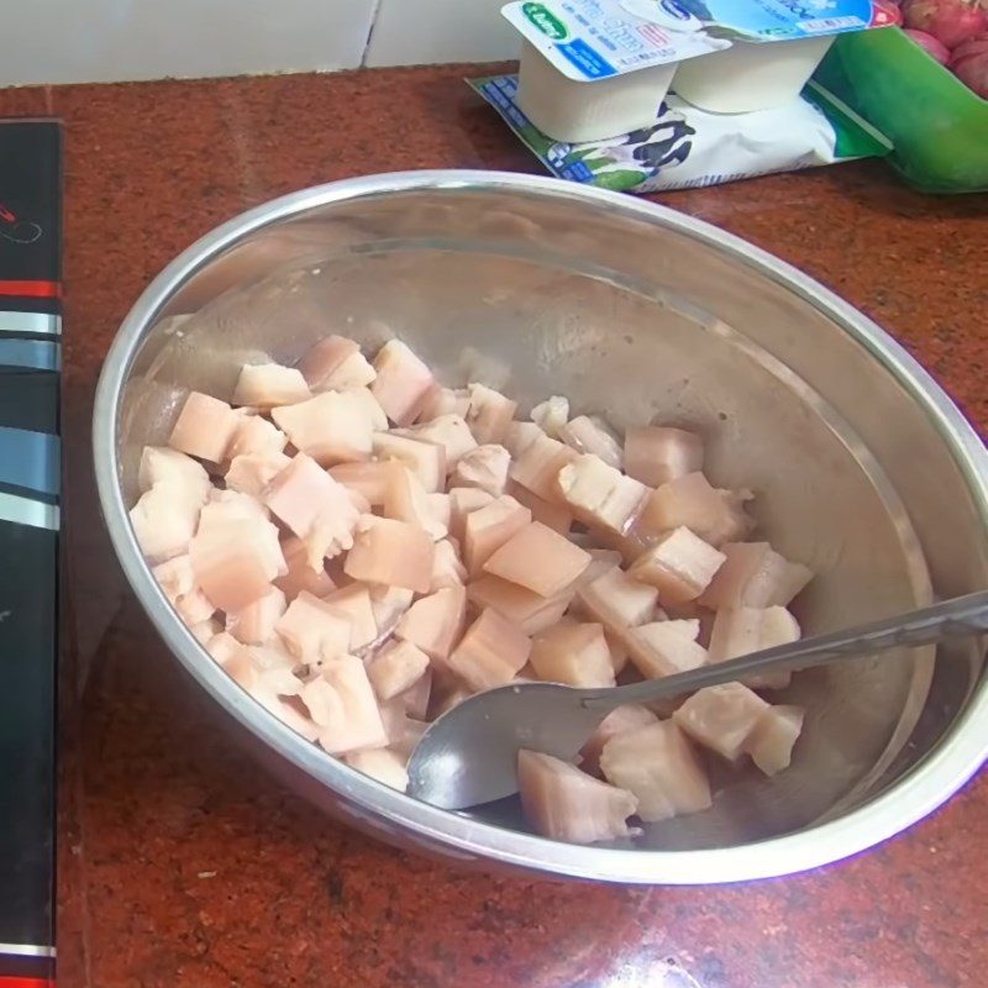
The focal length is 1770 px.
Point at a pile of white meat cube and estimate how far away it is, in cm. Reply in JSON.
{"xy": [467, 573], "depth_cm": 57.6}
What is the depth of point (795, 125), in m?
0.742
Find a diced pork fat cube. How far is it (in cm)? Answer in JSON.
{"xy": [571, 802], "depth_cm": 50.4}
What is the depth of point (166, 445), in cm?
55.7
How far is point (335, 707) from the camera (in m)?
0.509
